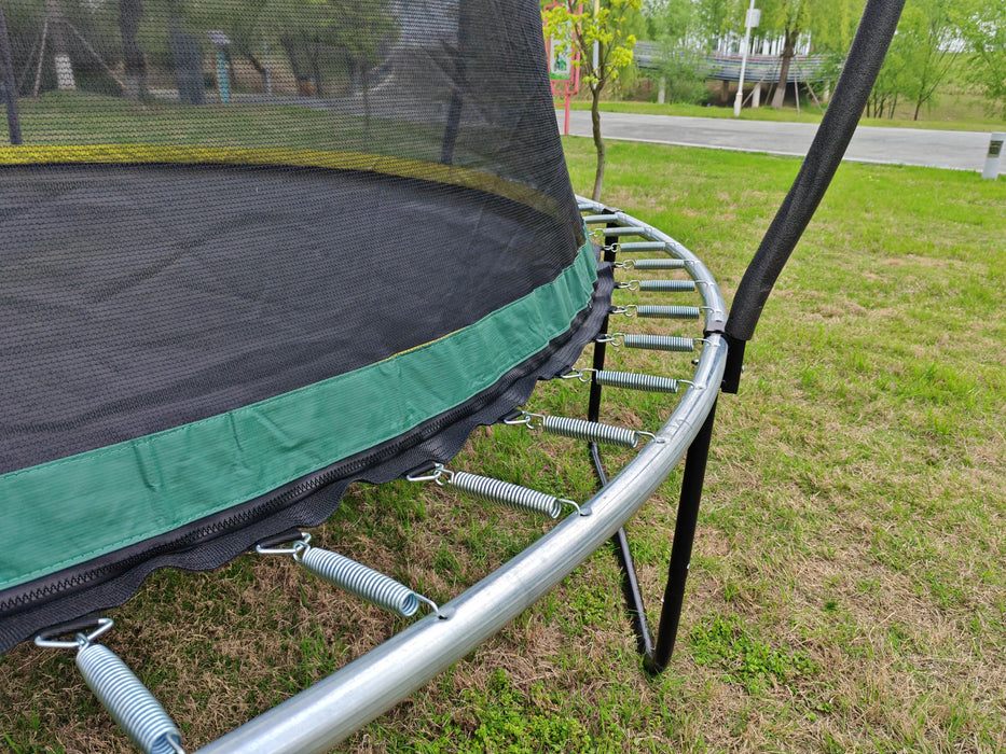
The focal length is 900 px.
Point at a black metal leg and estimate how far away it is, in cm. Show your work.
Location: (683, 545)
Endpoints: (657, 672), (713, 405)
Size in the image = √((713 − 657)² + (672 − 405)²) = 273 px
True size ≈ 74.5 cm
Depth = focal length × true size ÷ size in the image = 900 × 74.5 ÷ 273 = 245.6 cm
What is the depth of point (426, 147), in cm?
207.6
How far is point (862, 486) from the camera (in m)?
3.57
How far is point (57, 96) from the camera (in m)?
1.61
